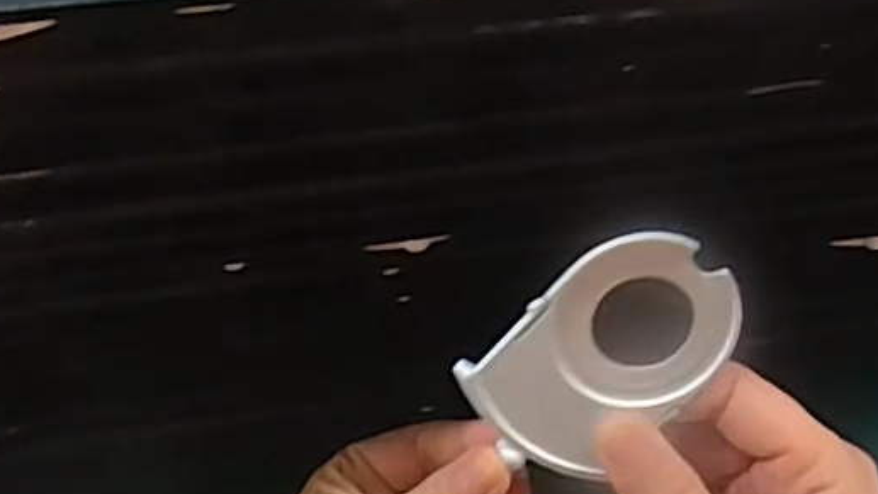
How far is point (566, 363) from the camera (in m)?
0.273
